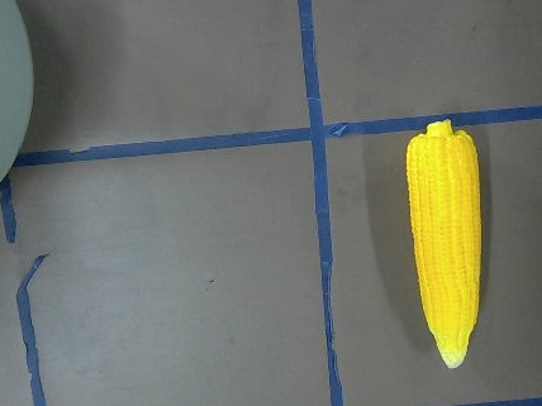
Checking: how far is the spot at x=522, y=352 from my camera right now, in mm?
About 469 millimetres.
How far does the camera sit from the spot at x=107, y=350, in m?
Looks like 0.484 metres.
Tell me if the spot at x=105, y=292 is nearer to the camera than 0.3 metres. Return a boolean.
False
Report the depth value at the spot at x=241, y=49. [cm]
Roughly 44.5 centimetres from the viewpoint.
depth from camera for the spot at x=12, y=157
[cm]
Its depth is about 41.4 centimetres.
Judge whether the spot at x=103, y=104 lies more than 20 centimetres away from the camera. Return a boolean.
True
